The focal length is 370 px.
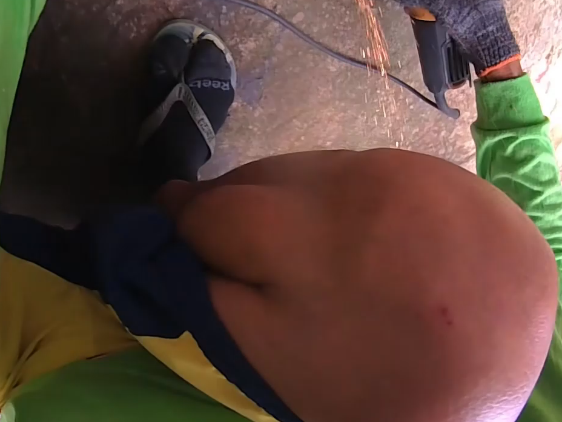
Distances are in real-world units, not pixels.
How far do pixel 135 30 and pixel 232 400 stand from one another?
33.9cm

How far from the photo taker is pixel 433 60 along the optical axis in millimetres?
331

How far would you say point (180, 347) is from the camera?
155 millimetres

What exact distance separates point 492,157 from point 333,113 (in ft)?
0.814

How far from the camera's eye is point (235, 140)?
1.603ft

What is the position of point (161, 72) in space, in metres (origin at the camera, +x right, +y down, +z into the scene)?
(-0.116, -0.135, 0.334)

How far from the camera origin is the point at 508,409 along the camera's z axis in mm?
85

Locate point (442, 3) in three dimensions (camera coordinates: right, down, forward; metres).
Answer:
(0.132, -0.162, 0.243)

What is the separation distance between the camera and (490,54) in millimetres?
256

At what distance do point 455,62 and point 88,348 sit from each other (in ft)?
1.382

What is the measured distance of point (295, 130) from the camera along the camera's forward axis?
50.7cm

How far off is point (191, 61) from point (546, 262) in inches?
13.62

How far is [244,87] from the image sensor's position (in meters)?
0.426

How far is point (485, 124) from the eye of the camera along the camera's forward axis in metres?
0.303

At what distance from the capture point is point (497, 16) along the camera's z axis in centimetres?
24.1

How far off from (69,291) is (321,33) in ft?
1.256

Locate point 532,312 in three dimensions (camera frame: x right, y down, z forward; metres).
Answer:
(0.079, 0.032, 0.094)
